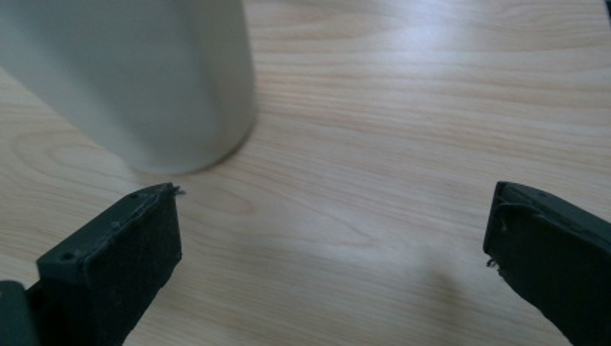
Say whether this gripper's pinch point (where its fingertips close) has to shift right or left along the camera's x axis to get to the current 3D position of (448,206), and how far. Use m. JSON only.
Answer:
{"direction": "right", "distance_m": 0.047}

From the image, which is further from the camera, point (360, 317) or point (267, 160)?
point (267, 160)

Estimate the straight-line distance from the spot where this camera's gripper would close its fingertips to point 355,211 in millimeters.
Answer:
18

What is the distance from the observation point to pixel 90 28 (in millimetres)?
75

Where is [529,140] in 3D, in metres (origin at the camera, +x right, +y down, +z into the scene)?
(0.096, -0.014, 0.134)

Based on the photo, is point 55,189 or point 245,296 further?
point 55,189

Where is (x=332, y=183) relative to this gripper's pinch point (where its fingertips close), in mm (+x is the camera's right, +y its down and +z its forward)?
(2, -2, 18)

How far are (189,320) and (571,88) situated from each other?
192 millimetres

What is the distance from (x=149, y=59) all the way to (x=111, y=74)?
11mm

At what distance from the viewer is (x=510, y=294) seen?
0.346ft

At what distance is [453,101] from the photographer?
147 millimetres

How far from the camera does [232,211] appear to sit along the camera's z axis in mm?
128

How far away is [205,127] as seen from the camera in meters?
0.118

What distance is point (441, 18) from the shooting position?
0.178 meters

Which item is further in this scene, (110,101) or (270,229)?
(270,229)

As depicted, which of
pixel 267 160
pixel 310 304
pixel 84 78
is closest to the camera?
pixel 84 78

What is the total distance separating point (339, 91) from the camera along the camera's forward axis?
0.510 ft

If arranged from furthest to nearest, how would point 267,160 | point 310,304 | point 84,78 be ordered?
point 267,160, point 310,304, point 84,78

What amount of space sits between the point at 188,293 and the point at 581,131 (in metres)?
0.174

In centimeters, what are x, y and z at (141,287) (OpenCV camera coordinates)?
(-3.7, 2.6, 7.0)

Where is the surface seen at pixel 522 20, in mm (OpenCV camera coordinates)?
(119, -83, 171)

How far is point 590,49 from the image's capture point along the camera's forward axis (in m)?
0.156

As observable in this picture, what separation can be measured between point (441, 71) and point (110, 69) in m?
0.144

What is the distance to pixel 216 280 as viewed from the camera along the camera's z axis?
0.115 meters

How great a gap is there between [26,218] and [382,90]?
0.557 ft

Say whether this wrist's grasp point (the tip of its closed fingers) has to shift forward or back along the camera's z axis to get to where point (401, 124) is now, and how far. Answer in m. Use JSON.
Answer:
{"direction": "forward", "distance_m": 0.031}

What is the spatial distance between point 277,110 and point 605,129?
0.473ft
